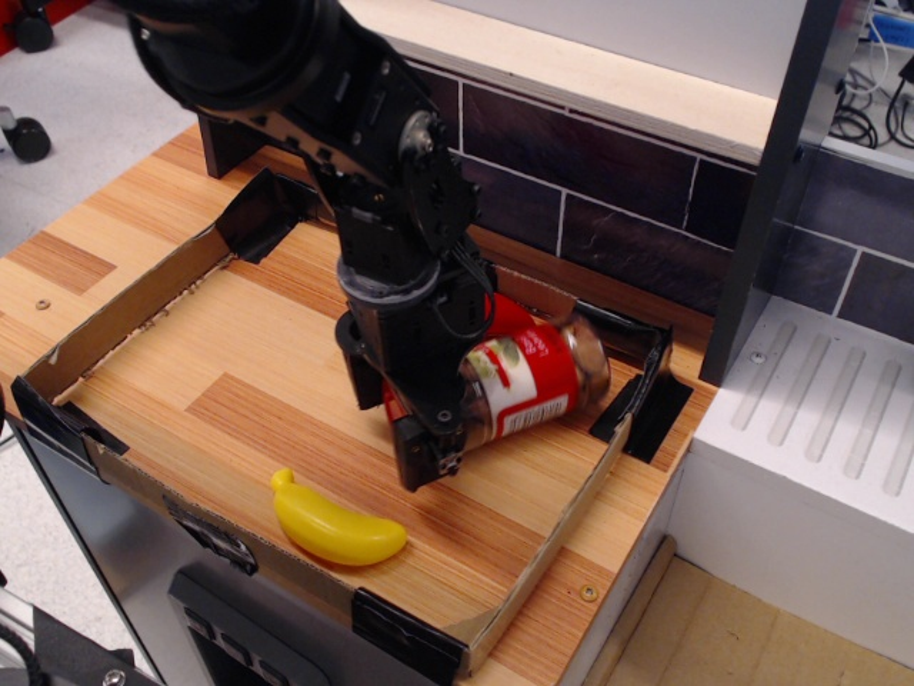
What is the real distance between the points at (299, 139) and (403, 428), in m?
0.144
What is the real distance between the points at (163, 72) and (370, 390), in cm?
22.4
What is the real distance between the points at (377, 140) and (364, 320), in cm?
11.2
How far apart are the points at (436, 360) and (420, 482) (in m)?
0.059
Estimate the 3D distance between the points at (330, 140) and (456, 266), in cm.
10.1
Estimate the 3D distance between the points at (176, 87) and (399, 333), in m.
0.145
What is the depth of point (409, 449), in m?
0.352
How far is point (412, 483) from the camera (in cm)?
38.1
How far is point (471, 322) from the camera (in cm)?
35.2
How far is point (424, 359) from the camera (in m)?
0.354
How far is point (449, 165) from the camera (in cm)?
29.1
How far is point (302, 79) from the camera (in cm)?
20.0
